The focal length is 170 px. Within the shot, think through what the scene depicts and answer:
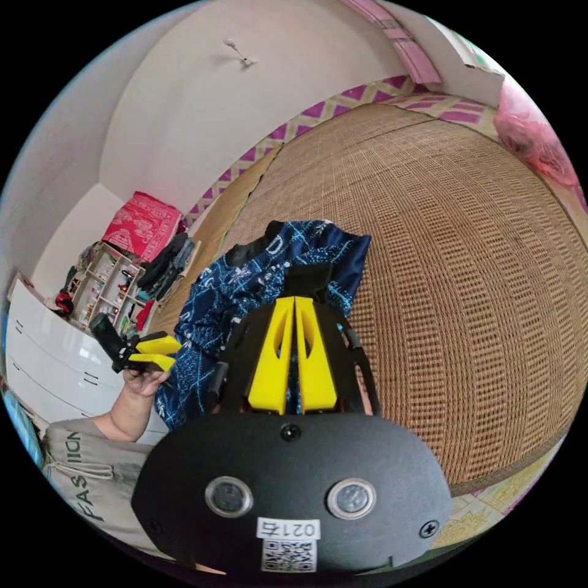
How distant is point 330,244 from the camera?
290 mm

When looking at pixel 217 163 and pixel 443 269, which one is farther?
pixel 217 163

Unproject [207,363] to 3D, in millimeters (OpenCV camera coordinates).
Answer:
(-213, 145, 367)

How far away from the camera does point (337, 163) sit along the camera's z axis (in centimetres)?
46.9

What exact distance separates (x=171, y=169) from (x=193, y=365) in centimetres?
297.1

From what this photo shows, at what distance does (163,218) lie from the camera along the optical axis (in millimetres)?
2277

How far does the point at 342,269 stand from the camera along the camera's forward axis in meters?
0.25

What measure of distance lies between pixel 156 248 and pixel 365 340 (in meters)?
3.22

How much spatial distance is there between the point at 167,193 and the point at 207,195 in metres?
0.81

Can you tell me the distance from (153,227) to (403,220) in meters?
3.40

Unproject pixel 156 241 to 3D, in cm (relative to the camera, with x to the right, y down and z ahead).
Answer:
(-229.9, -99.6, 220.0)

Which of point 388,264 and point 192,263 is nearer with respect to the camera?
point 388,264

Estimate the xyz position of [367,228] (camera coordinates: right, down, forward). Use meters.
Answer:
(0.123, -0.130, 0.278)

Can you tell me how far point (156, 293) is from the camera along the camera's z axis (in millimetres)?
929

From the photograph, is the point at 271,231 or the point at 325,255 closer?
the point at 325,255

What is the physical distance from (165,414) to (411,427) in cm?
63.1

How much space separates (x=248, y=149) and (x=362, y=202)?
217.5 cm

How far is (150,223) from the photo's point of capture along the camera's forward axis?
2125 mm

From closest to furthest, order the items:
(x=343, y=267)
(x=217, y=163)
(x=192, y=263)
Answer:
(x=343, y=267), (x=192, y=263), (x=217, y=163)

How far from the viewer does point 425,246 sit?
7.84 inches

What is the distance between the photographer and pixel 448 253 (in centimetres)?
17.4

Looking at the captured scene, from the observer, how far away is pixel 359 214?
0.30 metres

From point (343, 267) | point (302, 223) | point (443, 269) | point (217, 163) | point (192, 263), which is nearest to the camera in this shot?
point (443, 269)
